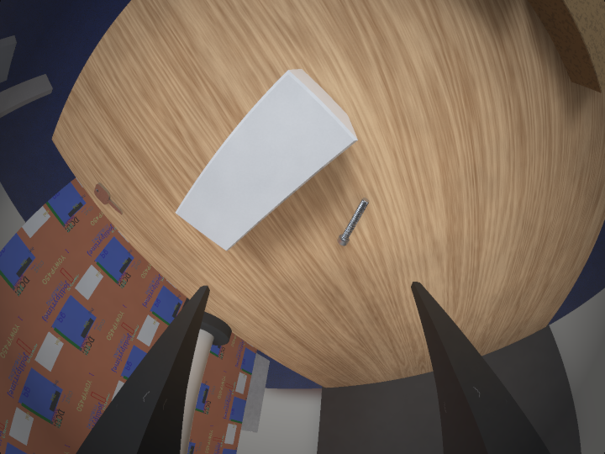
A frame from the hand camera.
Please compute the straight-line distance between the block at pixel 267,158 and the key at pixel 105,197. Round it. 21 centimetres.
what depth is the block at pixel 267,158 at
Round it. 10 centimetres.
How far back from the lens is the surface at 453,255? Round it. 19 centimetres.
What's the z-distance of the bolt at pixel 352,222 from the camera? Round it. 17 centimetres.
Where along the depth axis is the surface at 186,58, counting from the camera? Round it. 11 centimetres.
Which one is less deep in the scene, the surface at 55,272 or the key at pixel 105,197? The key at pixel 105,197.
If I'm looking through this camera, how far away is the surface at 68,259? Round it. 31 centimetres.
